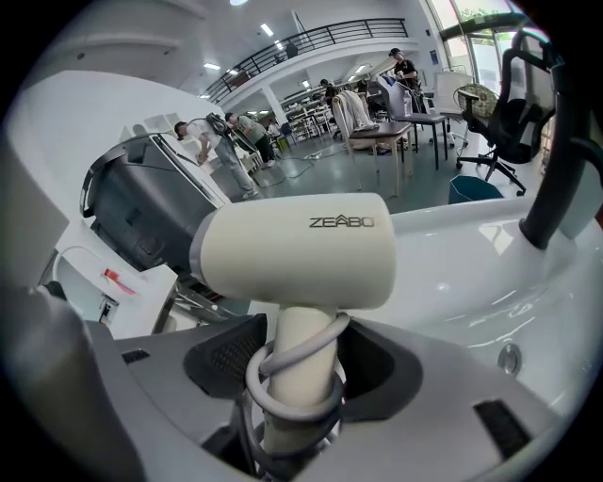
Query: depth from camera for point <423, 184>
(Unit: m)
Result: About 0.84m.
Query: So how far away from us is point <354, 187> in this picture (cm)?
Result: About 114cm.
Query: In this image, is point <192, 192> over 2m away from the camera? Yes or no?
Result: No.
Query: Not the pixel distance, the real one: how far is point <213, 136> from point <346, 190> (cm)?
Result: About 167cm.
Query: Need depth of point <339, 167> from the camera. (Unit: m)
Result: About 1.55m.
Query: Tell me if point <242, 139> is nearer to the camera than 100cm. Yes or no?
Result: No.
